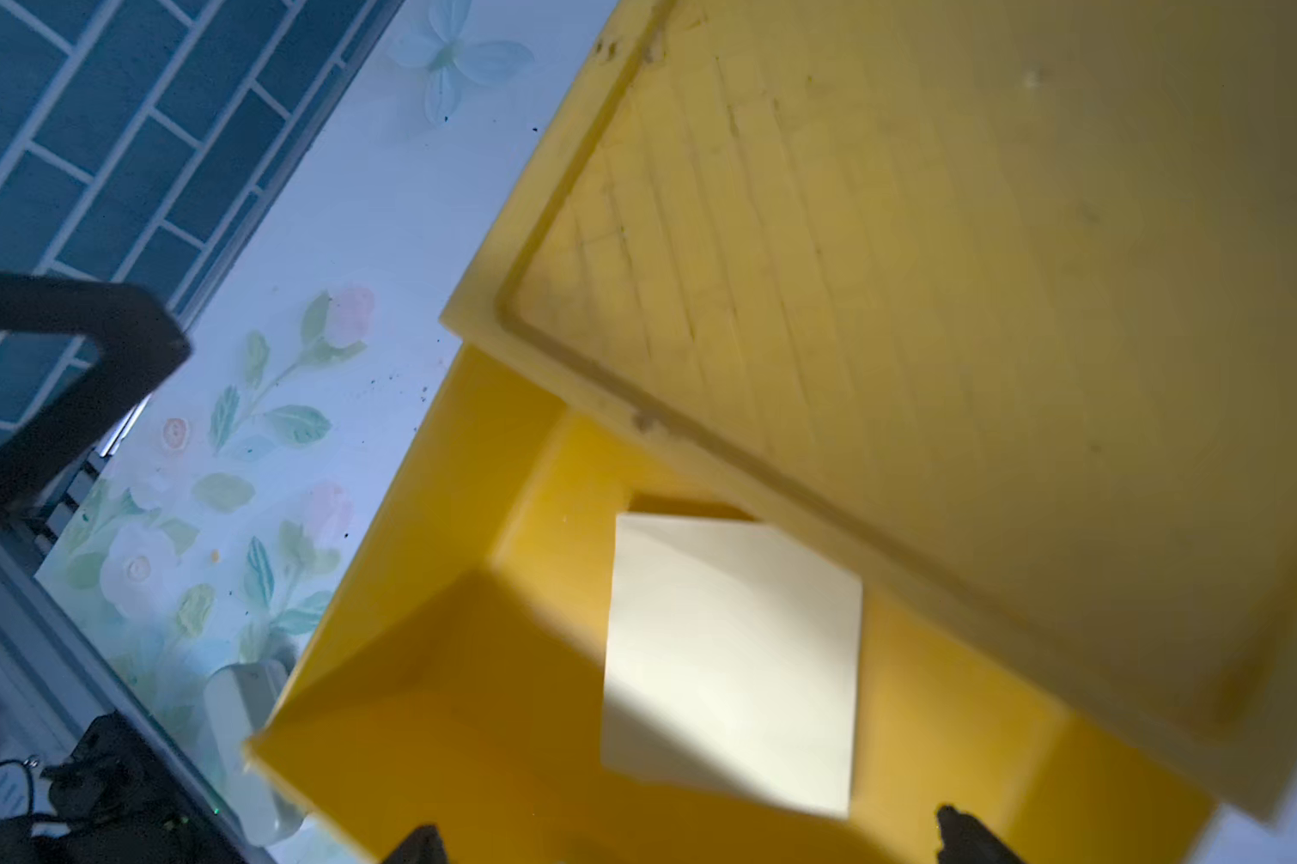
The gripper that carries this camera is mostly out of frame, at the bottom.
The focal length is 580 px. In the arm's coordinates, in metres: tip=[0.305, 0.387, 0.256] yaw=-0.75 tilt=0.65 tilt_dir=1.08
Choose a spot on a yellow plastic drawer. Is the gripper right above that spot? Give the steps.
Yellow plastic drawer: at (1006, 270)
Going straight down, the gripper lands at: (698, 809)
Gap right in the image ≈ 0.061 m
Gap up in the image ≈ 0.097 m
Image right, in the arm's axes = (cos(yaw), sin(yaw)) = (cos(-0.75), sin(-0.75)) = (0.732, -0.682)
Image up, in the arm's axes = (-sin(yaw), cos(yaw)) = (0.682, 0.732)
Move = gap right × image right + gap up × image up = 0.061 × (0.732, -0.682) + 0.097 × (0.682, 0.732) = (0.111, 0.029) m
Goal = tip + move = (0.305, 0.387) + (0.111, 0.029) = (0.416, 0.416) m
Distance to move = √(0.111² + 0.029²) = 0.115 m
Lined up (within 0.02 m)? 0.115 ≥ 0.02, so no
